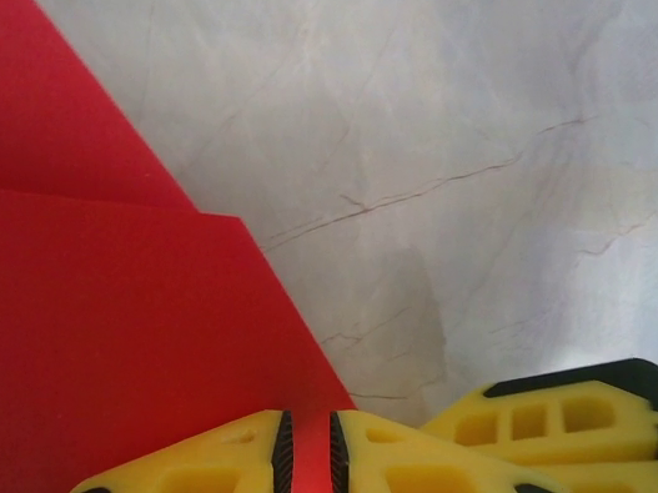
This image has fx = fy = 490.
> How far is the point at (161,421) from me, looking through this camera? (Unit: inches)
3.0
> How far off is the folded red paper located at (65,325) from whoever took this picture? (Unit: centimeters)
6.6
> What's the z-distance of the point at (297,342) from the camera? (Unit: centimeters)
8.9
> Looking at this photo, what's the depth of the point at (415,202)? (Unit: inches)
4.6
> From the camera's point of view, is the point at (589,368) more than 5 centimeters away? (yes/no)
Yes
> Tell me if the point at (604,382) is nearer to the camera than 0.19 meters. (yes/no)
Yes
